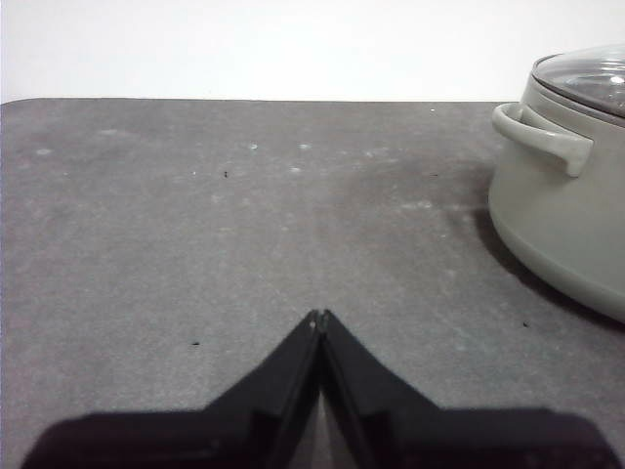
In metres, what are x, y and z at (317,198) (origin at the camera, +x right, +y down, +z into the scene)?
(-0.002, -0.036, 0.441)

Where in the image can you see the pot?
(562, 216)

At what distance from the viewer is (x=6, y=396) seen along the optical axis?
0.788ft

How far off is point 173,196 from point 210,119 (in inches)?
9.30

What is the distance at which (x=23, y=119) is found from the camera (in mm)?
605

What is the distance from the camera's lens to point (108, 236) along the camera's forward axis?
0.371m

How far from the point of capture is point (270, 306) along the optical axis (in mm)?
308

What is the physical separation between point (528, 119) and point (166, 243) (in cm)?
28.7

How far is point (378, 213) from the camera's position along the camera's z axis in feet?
1.385

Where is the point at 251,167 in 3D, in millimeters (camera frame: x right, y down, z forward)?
(-77, -76, 498)

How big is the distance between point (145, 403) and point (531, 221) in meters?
0.271

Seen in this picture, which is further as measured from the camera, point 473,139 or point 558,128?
point 473,139

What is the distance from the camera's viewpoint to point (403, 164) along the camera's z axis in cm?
51.9

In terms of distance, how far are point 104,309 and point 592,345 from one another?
321 mm

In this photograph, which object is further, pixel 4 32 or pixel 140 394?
pixel 4 32

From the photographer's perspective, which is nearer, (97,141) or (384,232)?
(384,232)

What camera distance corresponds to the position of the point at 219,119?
24.91 inches

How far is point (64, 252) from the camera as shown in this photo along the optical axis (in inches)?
13.77
